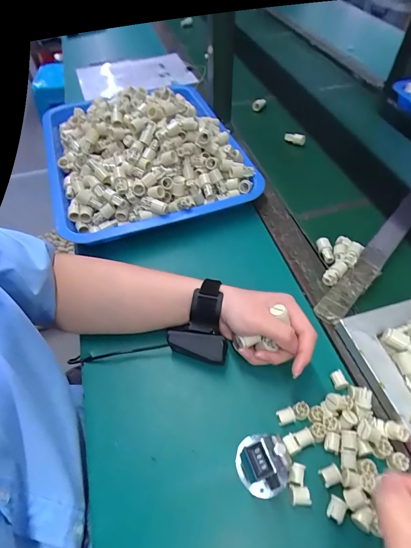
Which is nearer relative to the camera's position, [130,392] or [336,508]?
[336,508]

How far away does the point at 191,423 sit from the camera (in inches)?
13.85

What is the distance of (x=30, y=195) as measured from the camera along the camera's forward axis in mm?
1489

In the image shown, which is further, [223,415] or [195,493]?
[223,415]

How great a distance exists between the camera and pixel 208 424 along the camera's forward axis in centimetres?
35.1

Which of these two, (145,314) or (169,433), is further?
(145,314)

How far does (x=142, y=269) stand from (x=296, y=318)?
193 millimetres

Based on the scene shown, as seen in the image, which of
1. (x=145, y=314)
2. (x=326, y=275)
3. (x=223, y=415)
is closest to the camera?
(x=223, y=415)

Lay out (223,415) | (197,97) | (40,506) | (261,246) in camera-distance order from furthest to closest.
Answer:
(197,97), (261,246), (223,415), (40,506)

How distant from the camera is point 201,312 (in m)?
0.374

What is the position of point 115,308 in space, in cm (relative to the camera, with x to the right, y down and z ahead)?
(-11.3, 4.3, 40.0)

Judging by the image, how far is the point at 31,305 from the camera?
0.333m

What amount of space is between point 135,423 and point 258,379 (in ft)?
0.490

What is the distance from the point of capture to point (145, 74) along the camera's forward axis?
90.4 centimetres

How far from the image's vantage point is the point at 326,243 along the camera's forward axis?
487mm

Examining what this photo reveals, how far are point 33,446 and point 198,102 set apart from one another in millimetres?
703

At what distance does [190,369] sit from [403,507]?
243 millimetres

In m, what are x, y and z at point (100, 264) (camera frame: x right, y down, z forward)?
(-0.132, -0.012, 0.402)

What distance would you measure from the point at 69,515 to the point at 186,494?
0.110 m

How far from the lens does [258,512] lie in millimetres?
304

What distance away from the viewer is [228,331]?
0.376 meters

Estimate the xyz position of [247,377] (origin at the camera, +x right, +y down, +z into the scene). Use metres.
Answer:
(0.050, 0.124, 0.380)

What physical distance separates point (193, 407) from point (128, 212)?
311 mm
